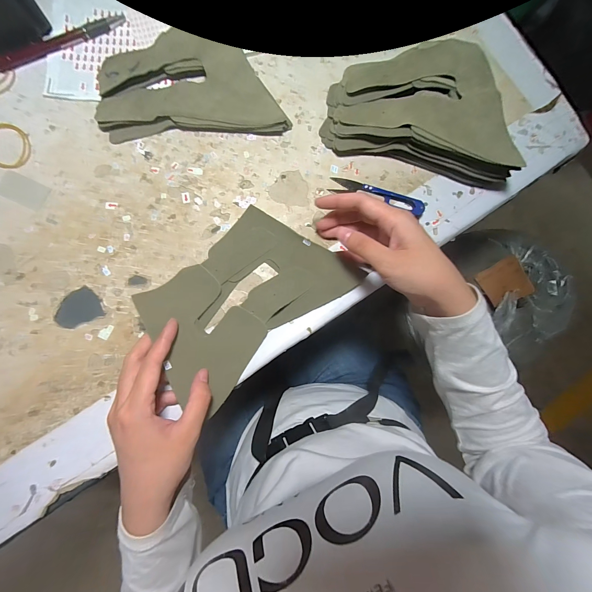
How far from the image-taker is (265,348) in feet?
0.96

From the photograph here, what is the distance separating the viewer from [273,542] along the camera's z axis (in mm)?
184

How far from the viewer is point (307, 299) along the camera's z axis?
294 mm

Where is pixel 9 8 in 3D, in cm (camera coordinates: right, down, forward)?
(-26.7, -26.8, 27.1)

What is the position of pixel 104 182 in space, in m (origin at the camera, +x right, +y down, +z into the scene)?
(-0.196, -0.117, 0.298)

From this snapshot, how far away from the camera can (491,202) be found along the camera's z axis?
1.089ft

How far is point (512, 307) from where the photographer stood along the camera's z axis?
518 mm

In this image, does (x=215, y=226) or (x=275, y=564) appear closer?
(x=275, y=564)

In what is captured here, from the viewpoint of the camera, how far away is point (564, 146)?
35.3cm

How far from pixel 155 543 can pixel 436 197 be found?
1.356ft

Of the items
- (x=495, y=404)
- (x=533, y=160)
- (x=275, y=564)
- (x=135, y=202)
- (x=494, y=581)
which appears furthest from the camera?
(x=533, y=160)

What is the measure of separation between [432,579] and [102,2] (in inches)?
22.17

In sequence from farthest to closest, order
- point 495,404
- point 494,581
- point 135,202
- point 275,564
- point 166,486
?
1. point 135,202
2. point 495,404
3. point 166,486
4. point 275,564
5. point 494,581

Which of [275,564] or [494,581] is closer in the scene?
[494,581]

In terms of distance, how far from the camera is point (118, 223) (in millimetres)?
294

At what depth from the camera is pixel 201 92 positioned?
0.30m

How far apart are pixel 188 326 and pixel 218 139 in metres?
0.20

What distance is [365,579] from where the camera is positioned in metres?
0.15

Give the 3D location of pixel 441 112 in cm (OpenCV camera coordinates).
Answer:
(14.7, -18.5, 29.2)

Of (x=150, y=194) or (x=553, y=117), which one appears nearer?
(x=150, y=194)

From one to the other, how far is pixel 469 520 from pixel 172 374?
23.6 centimetres

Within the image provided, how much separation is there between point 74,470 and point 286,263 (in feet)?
0.89

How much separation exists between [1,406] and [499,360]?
449 millimetres
